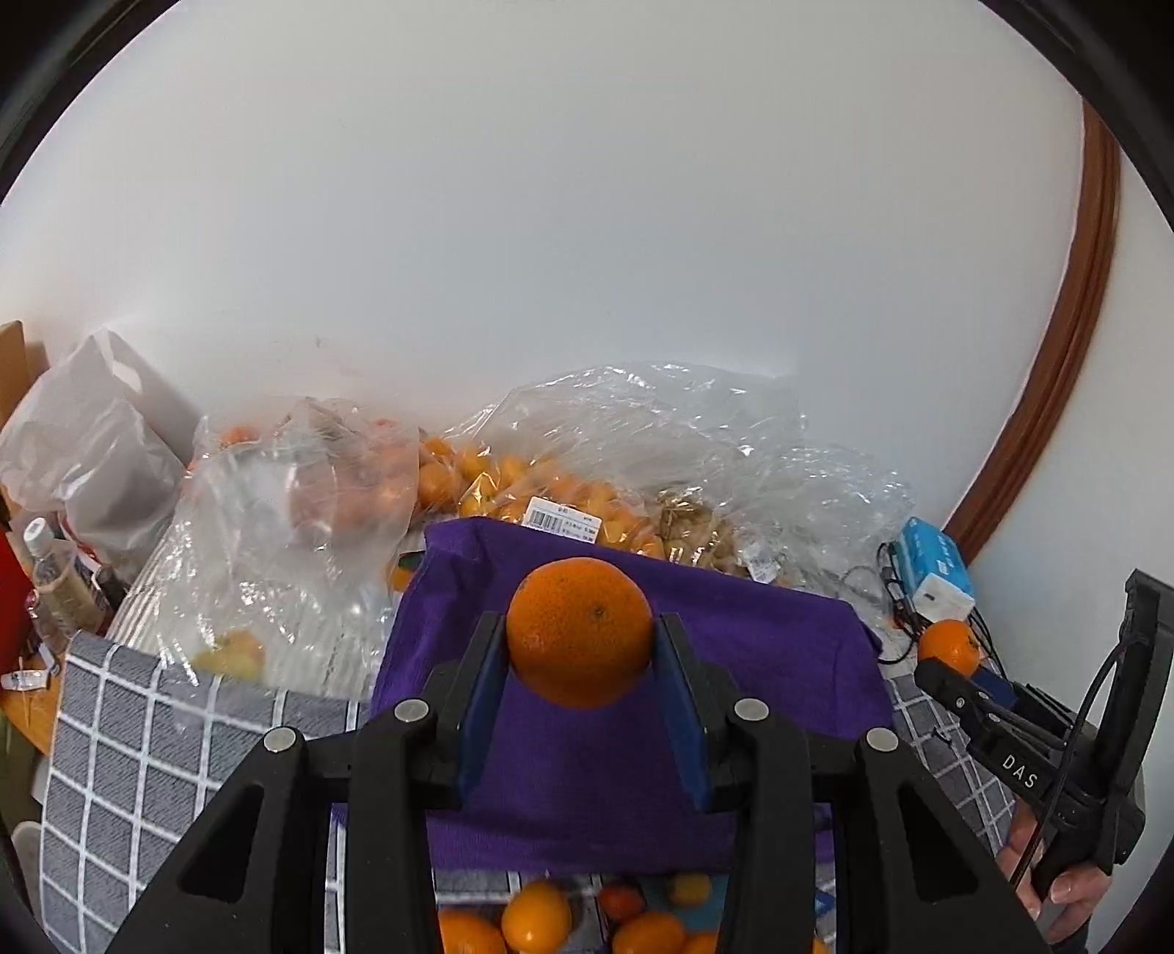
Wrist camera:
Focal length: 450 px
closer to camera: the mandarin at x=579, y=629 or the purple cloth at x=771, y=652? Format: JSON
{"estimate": "mandarin"}
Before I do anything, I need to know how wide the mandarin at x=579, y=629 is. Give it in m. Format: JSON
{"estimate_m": 0.037}
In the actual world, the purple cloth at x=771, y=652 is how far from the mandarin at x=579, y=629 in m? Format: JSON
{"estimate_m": 0.278}
